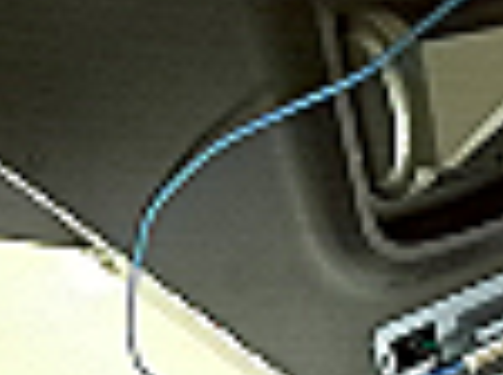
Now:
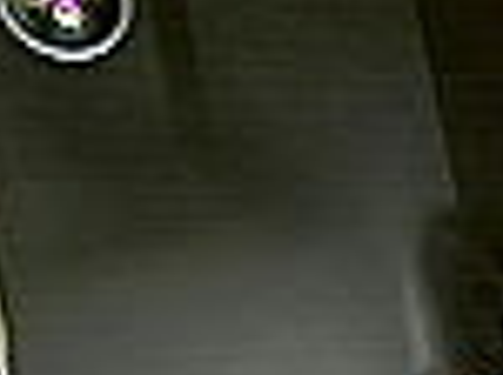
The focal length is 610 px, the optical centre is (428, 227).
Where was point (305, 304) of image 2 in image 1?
[148, 11]
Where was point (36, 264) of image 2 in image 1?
out of view
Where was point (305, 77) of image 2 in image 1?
out of view
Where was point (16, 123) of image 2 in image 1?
out of view
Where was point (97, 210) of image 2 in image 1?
out of view
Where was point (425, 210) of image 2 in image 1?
out of view
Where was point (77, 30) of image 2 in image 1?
out of view
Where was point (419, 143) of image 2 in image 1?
out of view
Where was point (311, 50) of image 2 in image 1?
out of view
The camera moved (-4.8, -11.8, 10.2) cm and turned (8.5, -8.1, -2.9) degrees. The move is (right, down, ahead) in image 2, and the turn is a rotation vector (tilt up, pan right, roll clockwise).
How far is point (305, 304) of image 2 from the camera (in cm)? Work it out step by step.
Same point in image 1: (148, 11)
Lens distortion: small
Without the rotation = (148, 11) rotated by (-8.5, 8.1, 2.9) degrees = (263, 106)
Disparity in y = 106 - 304 = -198 px
Pixels from centre = 106 - 227 = -121 px
Depth = (focal length × move down - pixels from centre × move ahead) / disparity = (610 × (-11.8) - (-121) × 10.2) / (-198) = (-7198 - (-1234.2)) / (-198) = -5963.8 / (-198) = 30.1 cm
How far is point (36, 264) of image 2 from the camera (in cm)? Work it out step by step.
Same point in image 1: out of view, so can't triangulate
Depth ≈ 26.4 cm
